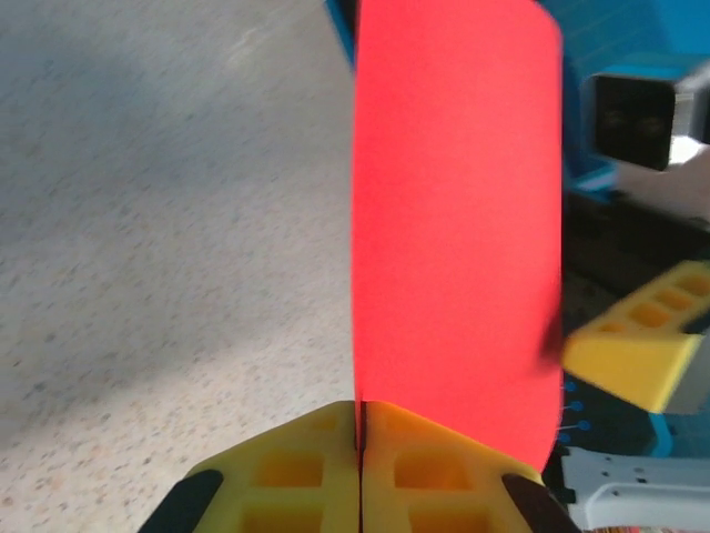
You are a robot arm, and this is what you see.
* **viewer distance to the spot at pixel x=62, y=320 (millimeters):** 242
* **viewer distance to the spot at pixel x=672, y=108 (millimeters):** 167
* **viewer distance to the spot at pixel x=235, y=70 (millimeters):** 448
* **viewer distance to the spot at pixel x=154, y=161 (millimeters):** 327
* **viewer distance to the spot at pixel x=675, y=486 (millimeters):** 384
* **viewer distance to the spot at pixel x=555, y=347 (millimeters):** 175
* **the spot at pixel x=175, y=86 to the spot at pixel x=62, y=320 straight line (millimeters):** 227
